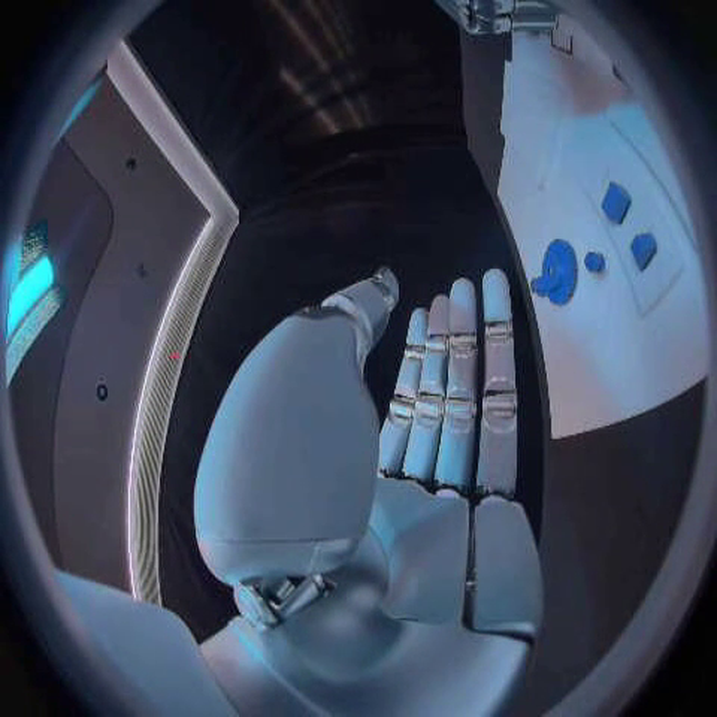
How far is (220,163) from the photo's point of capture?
1.072 metres

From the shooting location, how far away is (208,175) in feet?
3.494

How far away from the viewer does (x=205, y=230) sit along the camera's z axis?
1.168 metres

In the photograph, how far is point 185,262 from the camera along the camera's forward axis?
1084mm

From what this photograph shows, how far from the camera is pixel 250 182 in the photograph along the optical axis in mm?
1178

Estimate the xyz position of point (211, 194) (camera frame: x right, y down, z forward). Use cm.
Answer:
(-117.7, -103.3, 113.5)

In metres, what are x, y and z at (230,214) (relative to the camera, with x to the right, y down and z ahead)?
(-1.075, -0.955, 1.311)

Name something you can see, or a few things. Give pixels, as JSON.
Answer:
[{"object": "board", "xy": [628, 344]}, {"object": "gear", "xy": [554, 272]}]

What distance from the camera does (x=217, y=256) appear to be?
4.204 ft

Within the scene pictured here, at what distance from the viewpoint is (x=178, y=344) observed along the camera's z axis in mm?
1102

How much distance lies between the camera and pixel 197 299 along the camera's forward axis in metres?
1.195
